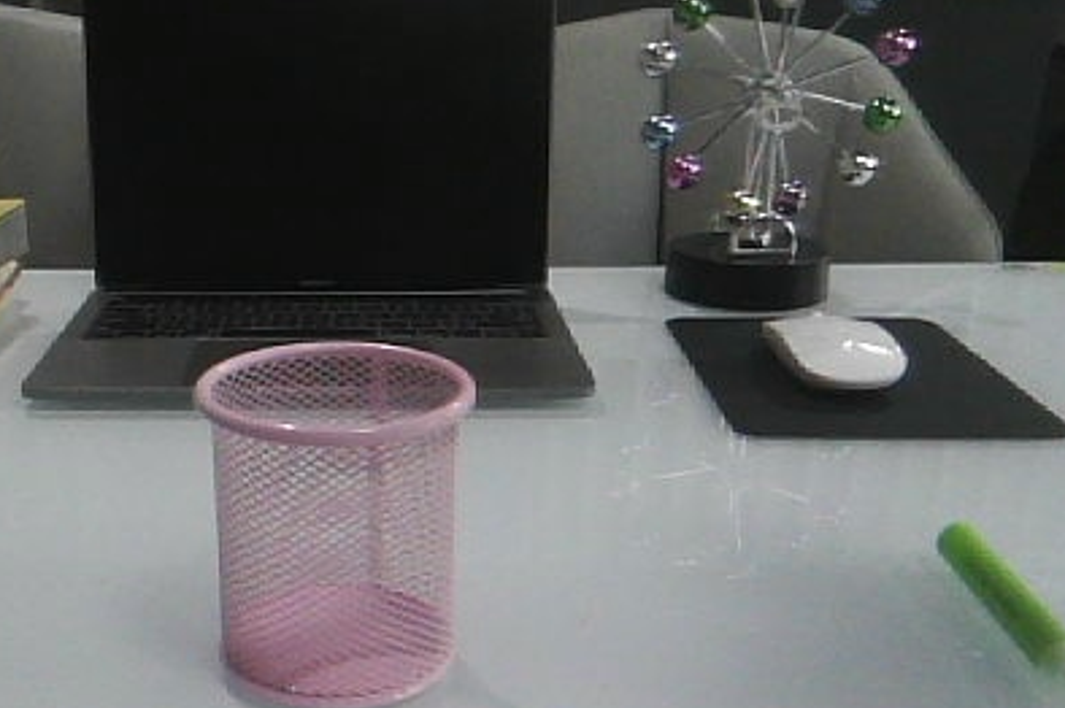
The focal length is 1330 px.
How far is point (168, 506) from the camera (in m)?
0.591
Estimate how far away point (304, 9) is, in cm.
84.9
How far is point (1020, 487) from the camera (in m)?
0.603
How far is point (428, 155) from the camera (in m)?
0.866
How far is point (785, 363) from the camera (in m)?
0.715
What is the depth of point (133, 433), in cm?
68.4
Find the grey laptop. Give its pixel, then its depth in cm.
(277, 155), 86.6 cm
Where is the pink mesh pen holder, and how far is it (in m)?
(339, 460), 0.394 m
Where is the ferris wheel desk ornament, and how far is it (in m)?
(752, 258), 0.877 m
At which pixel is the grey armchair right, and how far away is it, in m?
(677, 122), 1.139 m
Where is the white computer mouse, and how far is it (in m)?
(828, 349), 0.702 m
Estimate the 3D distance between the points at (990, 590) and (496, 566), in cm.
18.1
